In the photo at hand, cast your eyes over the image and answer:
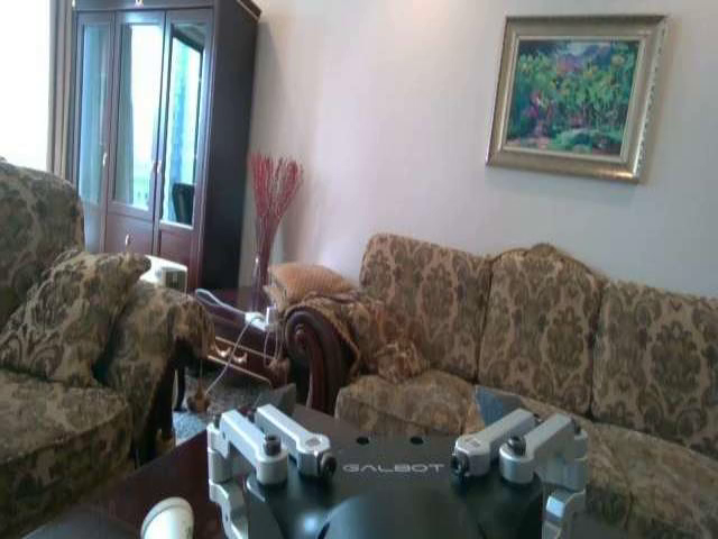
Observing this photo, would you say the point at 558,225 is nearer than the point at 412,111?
Yes

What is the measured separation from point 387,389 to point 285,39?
6.995ft

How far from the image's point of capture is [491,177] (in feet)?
7.288

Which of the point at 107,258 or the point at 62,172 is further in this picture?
the point at 62,172

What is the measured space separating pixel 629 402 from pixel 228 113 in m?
2.721

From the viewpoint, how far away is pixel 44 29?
2.844 metres

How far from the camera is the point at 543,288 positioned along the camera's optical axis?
73.86 inches

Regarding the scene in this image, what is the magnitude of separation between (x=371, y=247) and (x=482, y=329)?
2.377ft

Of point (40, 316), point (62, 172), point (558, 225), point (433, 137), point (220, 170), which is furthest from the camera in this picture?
point (62, 172)

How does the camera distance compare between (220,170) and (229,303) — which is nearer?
(229,303)

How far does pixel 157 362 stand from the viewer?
1.261 metres

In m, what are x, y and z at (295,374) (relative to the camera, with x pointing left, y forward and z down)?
(0.321, 1.720, 0.355)

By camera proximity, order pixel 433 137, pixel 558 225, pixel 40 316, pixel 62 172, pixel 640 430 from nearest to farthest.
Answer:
pixel 40 316, pixel 640 430, pixel 558 225, pixel 433 137, pixel 62 172

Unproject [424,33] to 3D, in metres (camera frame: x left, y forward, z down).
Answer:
(-0.393, 2.342, -1.162)

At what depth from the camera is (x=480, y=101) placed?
223.3cm

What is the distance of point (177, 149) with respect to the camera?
8.595 feet

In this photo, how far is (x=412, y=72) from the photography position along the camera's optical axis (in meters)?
2.377

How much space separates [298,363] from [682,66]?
224.9 cm

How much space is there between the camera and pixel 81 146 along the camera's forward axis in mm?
2997

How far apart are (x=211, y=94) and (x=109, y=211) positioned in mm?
1168

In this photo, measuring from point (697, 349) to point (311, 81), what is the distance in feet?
8.163

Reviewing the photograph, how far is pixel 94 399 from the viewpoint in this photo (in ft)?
3.732

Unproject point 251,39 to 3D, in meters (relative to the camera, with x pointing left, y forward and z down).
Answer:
(0.839, 2.724, -1.316)
